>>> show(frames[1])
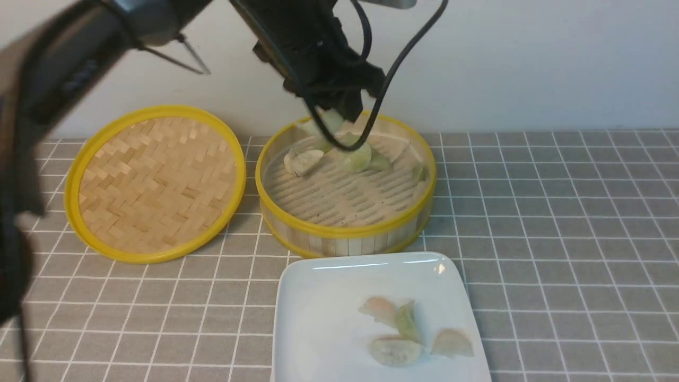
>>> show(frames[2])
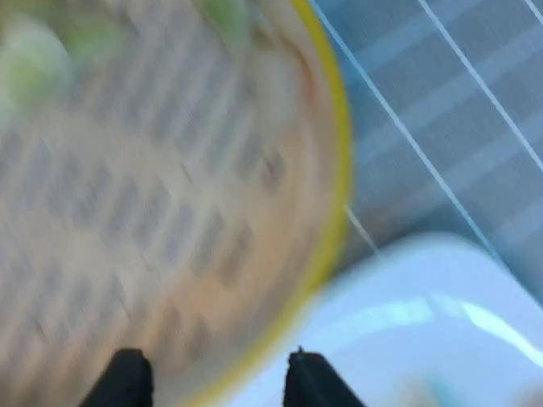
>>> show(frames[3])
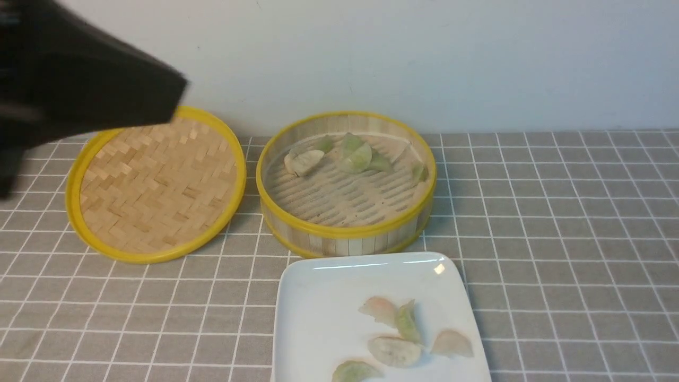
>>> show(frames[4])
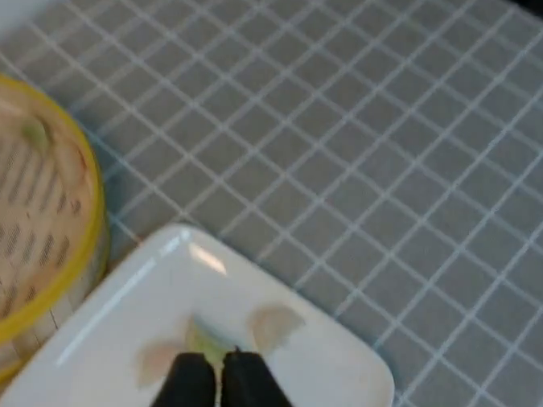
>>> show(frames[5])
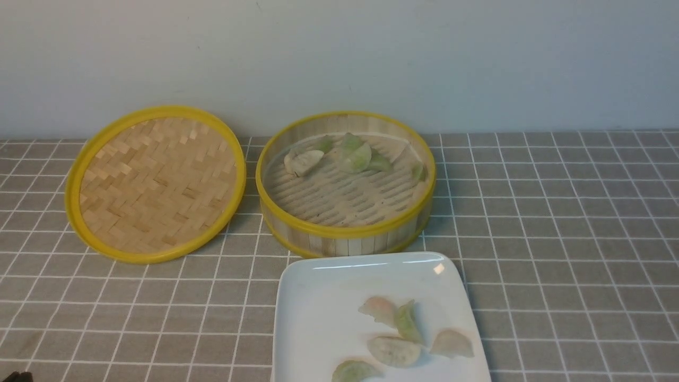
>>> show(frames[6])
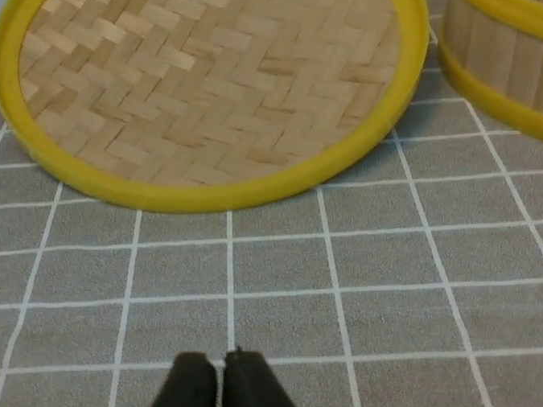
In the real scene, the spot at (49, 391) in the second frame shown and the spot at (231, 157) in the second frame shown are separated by 0.126 m, point to point.
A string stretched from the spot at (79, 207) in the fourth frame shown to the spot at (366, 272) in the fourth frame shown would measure 0.249 m.
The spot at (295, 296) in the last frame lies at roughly 0.325 m from the camera.
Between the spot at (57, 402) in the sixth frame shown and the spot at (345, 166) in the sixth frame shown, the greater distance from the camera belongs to the spot at (345, 166) in the sixth frame shown.
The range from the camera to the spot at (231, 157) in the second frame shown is 0.320 m.
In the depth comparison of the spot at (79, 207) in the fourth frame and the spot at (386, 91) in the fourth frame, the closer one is the spot at (79, 207) in the fourth frame.
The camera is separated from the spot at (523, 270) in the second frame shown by 0.366 m.
